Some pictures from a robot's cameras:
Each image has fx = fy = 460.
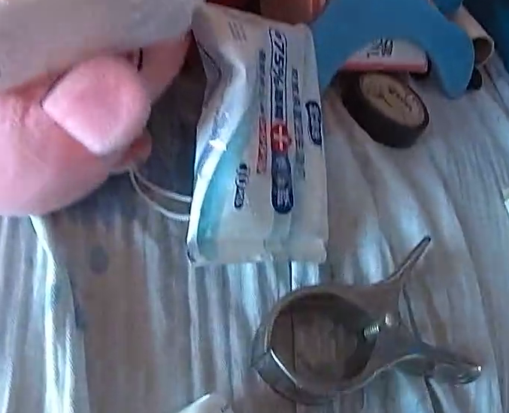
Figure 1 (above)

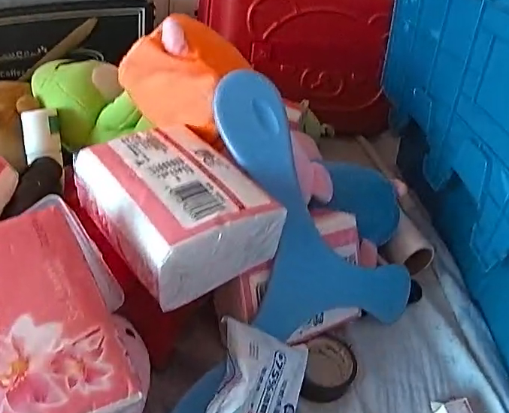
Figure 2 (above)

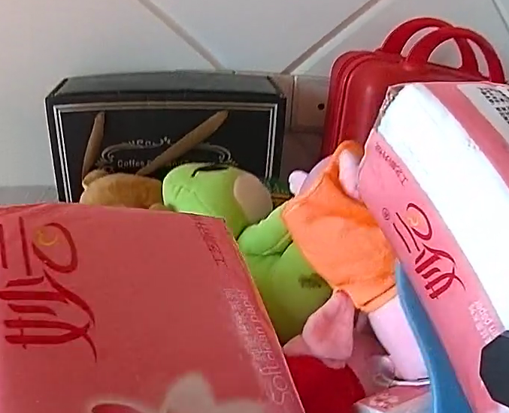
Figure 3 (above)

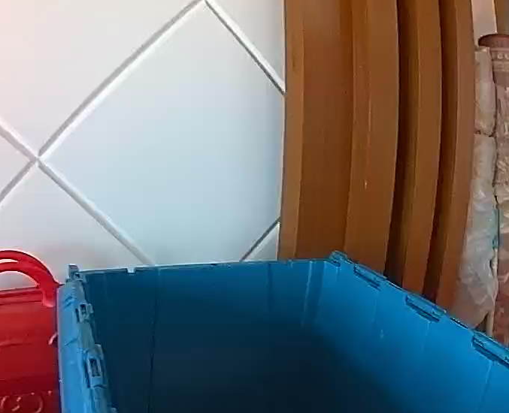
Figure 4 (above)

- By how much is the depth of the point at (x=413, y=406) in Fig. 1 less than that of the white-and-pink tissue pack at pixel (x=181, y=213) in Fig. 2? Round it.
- 6 cm.
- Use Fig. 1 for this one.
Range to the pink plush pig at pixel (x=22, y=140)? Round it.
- 15 cm.
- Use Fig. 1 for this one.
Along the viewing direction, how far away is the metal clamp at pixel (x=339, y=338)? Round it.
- 19 cm.
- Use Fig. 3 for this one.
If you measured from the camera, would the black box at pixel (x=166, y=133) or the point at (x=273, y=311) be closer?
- The point at (x=273, y=311).
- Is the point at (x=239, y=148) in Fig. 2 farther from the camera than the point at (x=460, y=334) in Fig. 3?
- Yes.
